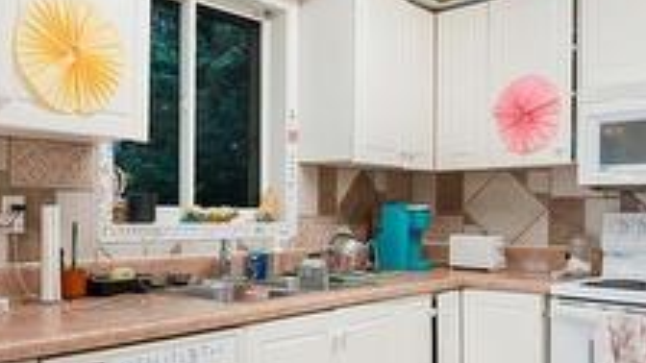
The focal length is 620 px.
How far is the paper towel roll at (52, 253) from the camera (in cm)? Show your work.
Endpoints: (51, 203), (51, 303)
Actual size ≈ 31.4 cm
Size in the image = 303 - 203 = 100 px
Depth = focal length · actual size / size in the image = 620 · 31.4 / 100 = 194.7 cm
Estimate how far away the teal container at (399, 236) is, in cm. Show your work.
Endpoints: (403, 201), (403, 271)
Actual size ≈ 35.0 cm
Size in the image = 271 - 201 = 70 px
Depth = focal length · actual size / size in the image = 620 · 35.0 / 70 = 310.0 cm
